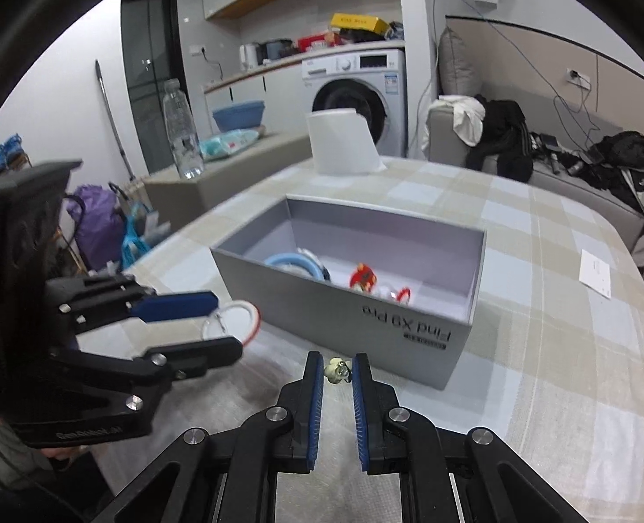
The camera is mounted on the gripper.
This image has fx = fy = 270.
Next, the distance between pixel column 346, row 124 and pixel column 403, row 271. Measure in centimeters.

about 34.1cm

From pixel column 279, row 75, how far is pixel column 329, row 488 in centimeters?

about 199.7cm

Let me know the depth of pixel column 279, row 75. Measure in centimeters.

about 151.3cm

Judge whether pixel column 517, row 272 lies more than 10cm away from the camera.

yep

